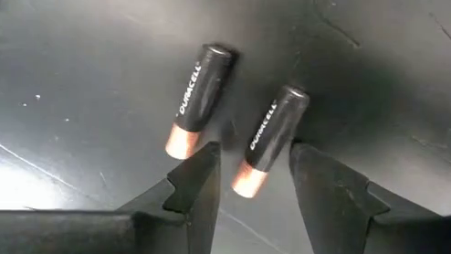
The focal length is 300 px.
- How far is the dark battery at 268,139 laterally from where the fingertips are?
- right by 0.3 centimeters
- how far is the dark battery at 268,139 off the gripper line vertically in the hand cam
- up by 0.8 centimeters
